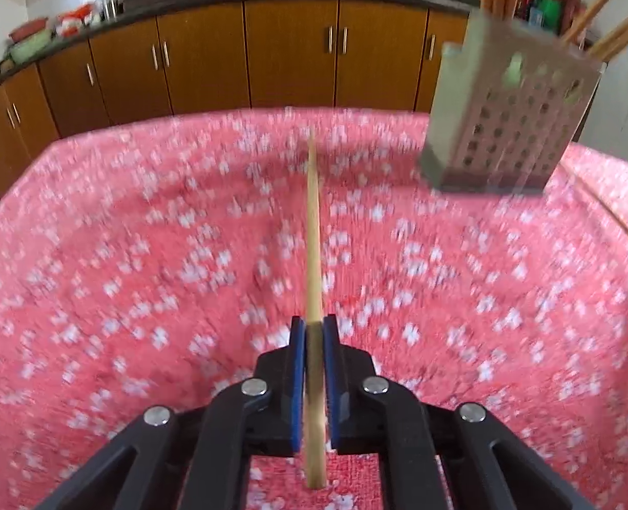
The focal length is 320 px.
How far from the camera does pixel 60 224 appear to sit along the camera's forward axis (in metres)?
0.198

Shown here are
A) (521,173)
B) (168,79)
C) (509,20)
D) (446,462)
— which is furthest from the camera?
(168,79)

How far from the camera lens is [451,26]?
0.983 metres

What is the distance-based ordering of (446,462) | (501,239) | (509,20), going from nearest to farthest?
(446,462) → (509,20) → (501,239)

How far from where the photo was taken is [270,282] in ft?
0.558

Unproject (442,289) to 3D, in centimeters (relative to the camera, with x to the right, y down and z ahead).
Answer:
(7.3, 2.0, 16.9)

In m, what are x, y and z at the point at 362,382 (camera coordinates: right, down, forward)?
(0.013, 0.035, 0.081)

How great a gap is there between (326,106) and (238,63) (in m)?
0.436

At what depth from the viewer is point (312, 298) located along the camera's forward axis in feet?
0.447

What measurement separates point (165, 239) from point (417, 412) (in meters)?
0.180

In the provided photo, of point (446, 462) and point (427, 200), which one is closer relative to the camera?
point (446, 462)

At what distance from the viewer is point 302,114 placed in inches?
12.19

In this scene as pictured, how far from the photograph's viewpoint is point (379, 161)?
0.252m

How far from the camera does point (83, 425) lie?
10.7 centimetres

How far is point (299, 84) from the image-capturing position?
121.5 cm

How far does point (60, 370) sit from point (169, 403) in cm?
7.4

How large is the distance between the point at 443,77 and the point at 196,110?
4.455 ft

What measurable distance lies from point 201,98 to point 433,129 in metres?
1.309

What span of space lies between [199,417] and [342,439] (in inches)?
1.51

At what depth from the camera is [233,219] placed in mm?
203

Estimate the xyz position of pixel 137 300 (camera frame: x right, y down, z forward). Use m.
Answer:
(-0.100, 0.026, 0.158)

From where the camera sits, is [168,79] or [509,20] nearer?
[509,20]

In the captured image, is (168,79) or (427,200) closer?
(427,200)
